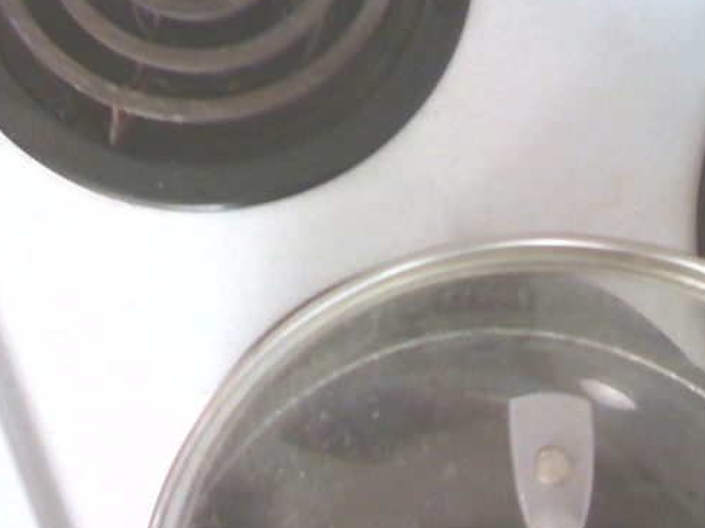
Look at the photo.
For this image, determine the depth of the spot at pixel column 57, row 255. 28.6 centimetres.
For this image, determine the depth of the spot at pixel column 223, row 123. 28.5 centimetres.
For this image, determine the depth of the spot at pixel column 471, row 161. 29.8 centimetres.
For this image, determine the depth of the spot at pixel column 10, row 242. 28.6 centimetres.
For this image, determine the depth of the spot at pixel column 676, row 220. 29.9 centimetres.
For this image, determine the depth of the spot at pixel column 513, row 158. 29.9 centimetres.
